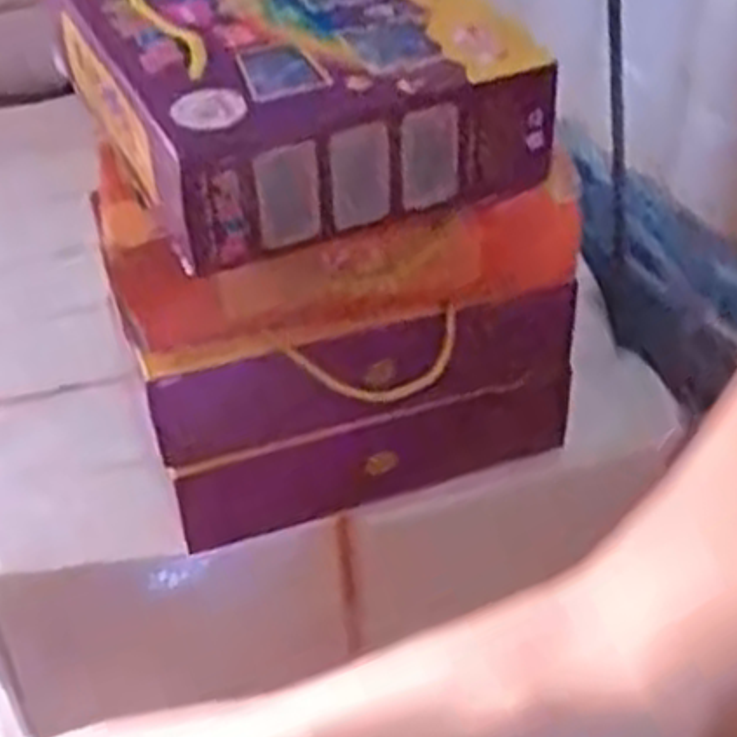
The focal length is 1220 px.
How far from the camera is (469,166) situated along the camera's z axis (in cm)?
61.0

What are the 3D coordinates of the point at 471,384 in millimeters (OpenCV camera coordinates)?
(61, 10, 724)

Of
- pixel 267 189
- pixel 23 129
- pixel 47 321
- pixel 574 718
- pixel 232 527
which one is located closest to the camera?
pixel 574 718

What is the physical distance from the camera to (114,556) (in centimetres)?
73.4

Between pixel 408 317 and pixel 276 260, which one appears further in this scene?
pixel 408 317

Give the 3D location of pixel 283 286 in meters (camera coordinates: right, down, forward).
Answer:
(-0.044, -0.042, 0.628)

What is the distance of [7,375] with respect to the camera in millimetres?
876

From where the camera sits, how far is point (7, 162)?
1.219m

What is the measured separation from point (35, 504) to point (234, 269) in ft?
0.849

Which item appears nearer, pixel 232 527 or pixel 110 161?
pixel 110 161

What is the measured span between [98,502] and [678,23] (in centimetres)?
49.3

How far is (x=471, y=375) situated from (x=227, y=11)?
0.799ft

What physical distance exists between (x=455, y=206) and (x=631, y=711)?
0.472m

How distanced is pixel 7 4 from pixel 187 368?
25.77 inches

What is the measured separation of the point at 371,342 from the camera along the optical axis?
2.243 ft

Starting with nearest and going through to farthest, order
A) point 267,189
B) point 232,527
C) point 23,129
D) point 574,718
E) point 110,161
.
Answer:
point 574,718, point 267,189, point 110,161, point 232,527, point 23,129

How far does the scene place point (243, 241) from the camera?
0.587 m

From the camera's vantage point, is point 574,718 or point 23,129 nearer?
point 574,718

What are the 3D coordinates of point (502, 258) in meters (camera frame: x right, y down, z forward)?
(0.073, -0.059, 0.666)

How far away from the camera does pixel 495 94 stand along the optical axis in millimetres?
597

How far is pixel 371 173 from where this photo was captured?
58.8 centimetres

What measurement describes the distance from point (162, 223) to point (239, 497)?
0.189 meters

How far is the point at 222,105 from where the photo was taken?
0.566 m
